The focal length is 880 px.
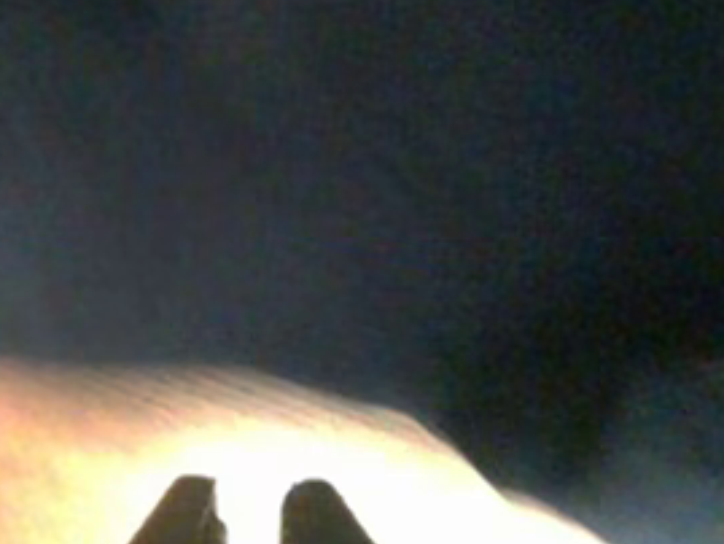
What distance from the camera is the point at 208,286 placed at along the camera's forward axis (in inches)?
4.24

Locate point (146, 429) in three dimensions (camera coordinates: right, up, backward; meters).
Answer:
(-0.032, -0.023, -0.130)

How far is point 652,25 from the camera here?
8.5 centimetres

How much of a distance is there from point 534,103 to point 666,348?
41 millimetres

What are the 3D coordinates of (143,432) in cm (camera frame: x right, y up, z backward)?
(-3.3, -2.4, -13.0)

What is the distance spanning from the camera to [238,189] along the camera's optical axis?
9.7cm

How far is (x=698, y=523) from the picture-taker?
13.8 cm

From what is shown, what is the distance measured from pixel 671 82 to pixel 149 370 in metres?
0.07

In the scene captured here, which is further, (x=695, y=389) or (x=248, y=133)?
(x=695, y=389)

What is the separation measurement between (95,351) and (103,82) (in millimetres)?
44

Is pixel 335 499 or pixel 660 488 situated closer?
pixel 335 499

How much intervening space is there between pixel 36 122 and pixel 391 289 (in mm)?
46

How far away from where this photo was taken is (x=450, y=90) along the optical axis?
0.287 ft

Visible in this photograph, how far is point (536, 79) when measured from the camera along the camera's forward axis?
8.7 centimetres

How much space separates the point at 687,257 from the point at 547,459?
39 mm

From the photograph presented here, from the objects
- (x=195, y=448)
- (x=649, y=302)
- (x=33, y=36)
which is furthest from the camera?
(x=195, y=448)

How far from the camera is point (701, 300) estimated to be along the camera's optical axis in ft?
0.35

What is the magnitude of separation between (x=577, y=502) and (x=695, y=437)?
21 mm

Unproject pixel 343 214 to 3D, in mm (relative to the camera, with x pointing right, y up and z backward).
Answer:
(-2, 7, -98)

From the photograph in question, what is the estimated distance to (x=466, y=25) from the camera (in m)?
0.08

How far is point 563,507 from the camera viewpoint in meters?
0.14

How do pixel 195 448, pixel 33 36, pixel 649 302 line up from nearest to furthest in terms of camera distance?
pixel 33 36, pixel 649 302, pixel 195 448
